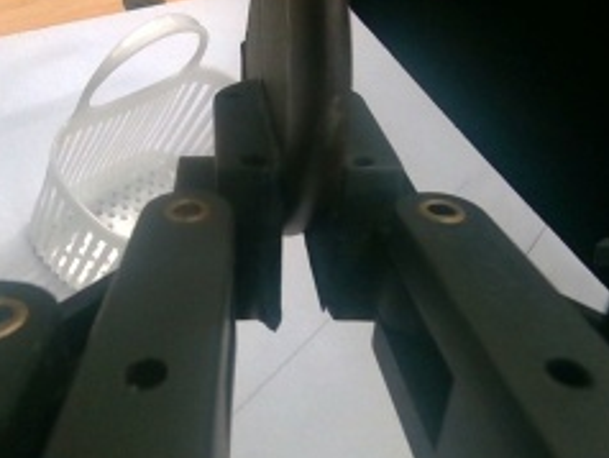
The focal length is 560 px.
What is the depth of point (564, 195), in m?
0.801
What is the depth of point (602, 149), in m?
0.748
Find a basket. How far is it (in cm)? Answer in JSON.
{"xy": [124, 139], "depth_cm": 33.9}
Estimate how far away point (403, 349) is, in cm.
8.2
